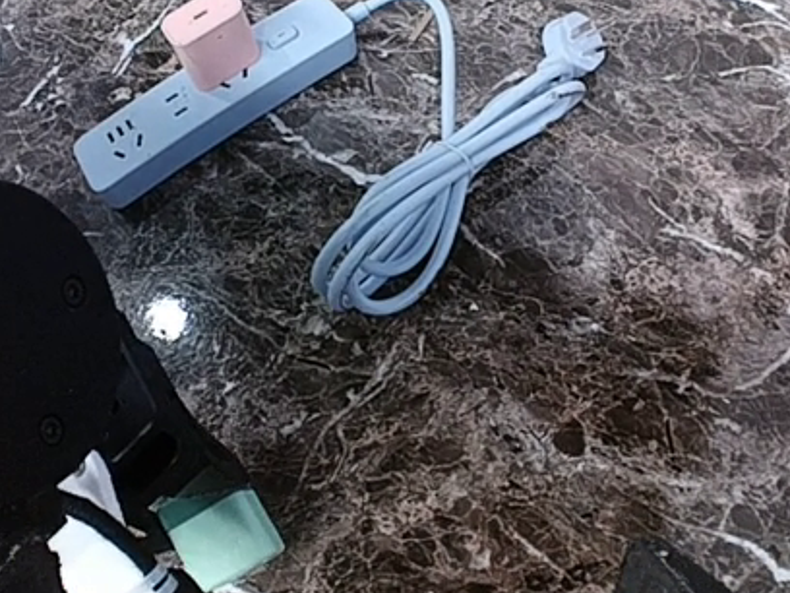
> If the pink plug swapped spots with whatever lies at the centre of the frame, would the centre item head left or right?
left
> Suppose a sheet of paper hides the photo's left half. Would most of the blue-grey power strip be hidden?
yes
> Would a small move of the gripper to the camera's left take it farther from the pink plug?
no
